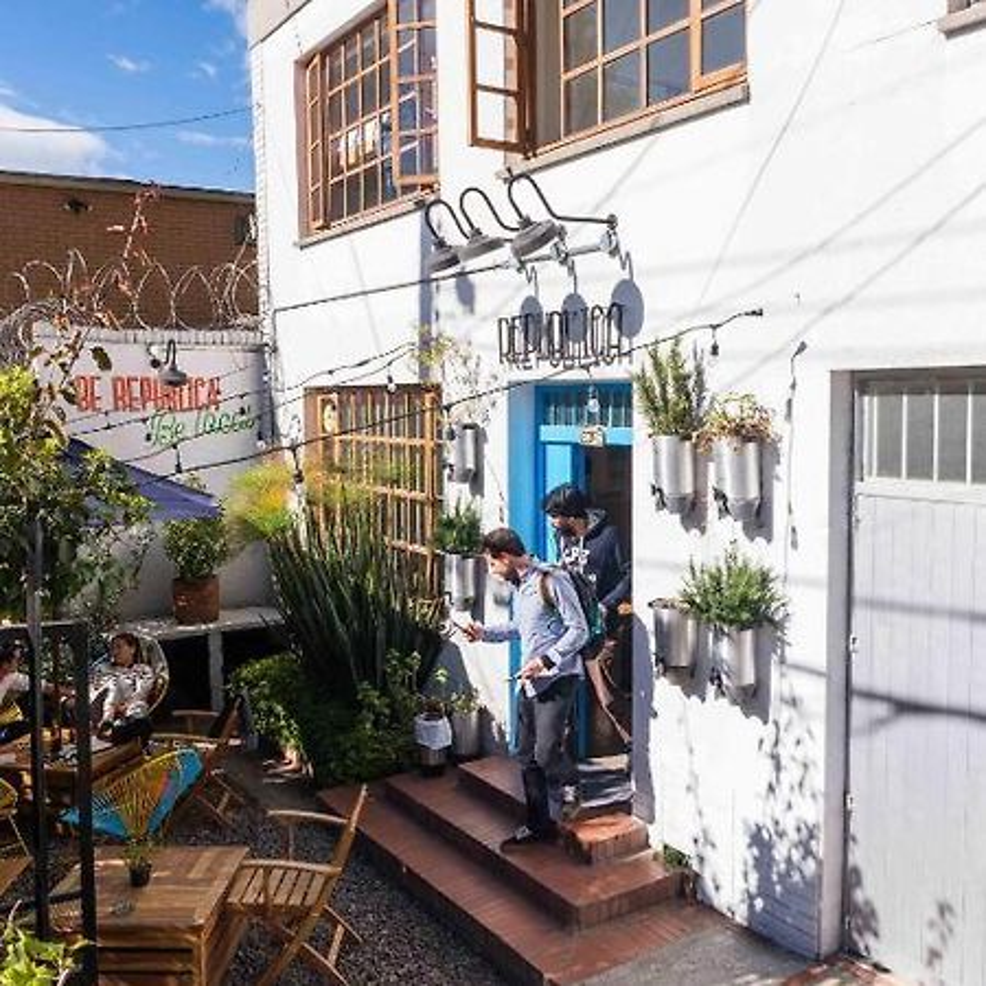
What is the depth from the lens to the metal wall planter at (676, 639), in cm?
562.1
